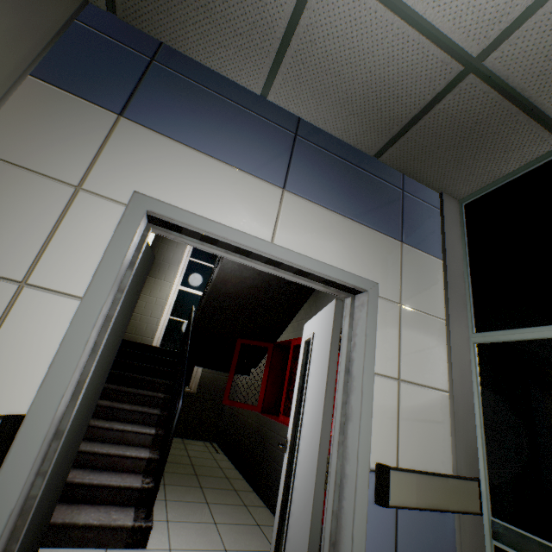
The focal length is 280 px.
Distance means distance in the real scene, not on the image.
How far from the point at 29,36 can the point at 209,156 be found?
3.37 ft

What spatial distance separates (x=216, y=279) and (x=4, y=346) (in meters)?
3.08

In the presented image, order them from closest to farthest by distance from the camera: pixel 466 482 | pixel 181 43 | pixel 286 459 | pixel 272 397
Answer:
pixel 466 482 → pixel 181 43 → pixel 286 459 → pixel 272 397

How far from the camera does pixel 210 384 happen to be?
7031mm

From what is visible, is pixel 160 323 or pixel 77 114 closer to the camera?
pixel 77 114

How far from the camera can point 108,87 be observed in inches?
60.3

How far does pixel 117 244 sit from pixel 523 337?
7.86 ft

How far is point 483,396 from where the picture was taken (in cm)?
187

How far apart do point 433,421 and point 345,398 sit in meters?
0.61

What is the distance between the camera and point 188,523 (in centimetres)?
283

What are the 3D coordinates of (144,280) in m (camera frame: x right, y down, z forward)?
(-0.87, 0.03, 1.83)

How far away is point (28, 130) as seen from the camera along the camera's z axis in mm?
1308

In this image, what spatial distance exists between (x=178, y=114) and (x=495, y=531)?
120 inches

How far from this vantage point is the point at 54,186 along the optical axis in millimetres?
1283

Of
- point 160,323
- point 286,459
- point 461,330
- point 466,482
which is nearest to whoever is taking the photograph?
point 466,482

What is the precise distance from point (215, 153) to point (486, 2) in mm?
1542

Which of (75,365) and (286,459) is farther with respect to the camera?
(286,459)

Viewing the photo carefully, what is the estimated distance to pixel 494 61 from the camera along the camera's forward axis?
1.54 m

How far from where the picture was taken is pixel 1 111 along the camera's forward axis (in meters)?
1.29

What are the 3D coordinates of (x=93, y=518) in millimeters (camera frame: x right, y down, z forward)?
(-1494, 1988, 2260)

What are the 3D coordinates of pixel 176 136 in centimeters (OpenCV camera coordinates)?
(-58, -81, 161)

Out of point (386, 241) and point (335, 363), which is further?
point (386, 241)

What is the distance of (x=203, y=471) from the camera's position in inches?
177
